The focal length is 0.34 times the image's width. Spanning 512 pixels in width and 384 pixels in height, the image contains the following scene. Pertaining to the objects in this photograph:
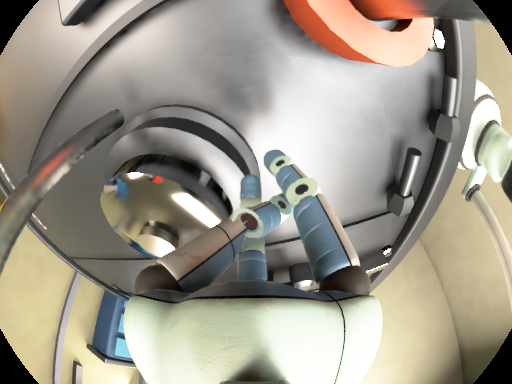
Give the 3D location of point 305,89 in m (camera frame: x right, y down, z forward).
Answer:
(0.051, -0.105, 0.154)

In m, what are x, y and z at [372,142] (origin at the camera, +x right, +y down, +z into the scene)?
(0.156, -0.066, 0.192)

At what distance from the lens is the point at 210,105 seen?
0.534 ft

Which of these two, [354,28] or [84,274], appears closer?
[354,28]

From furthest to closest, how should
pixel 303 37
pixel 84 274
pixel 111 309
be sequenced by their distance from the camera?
pixel 111 309
pixel 84 274
pixel 303 37

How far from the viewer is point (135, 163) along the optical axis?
0.124 metres

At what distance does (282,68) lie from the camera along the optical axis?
14.0 centimetres

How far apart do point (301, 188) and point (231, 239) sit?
4.2 cm

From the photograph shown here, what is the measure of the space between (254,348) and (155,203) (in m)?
0.136

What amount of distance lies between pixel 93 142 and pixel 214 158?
0.356 feet

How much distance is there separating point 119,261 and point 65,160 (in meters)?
0.506

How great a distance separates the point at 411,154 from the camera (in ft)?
0.542

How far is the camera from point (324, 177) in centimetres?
22.9

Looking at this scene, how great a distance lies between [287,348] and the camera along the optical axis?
1.9 cm

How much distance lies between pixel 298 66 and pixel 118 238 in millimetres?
489

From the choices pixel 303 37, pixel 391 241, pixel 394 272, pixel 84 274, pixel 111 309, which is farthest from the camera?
pixel 394 272

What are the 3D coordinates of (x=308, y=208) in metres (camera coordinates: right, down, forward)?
(0.023, 0.007, 0.074)

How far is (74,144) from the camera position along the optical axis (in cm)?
7.0

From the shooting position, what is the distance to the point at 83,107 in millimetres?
134

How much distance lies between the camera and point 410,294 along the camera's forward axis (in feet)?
4.843

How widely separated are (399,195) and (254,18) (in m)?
0.302

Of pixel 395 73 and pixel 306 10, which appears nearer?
pixel 306 10

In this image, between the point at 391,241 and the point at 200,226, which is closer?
the point at 200,226
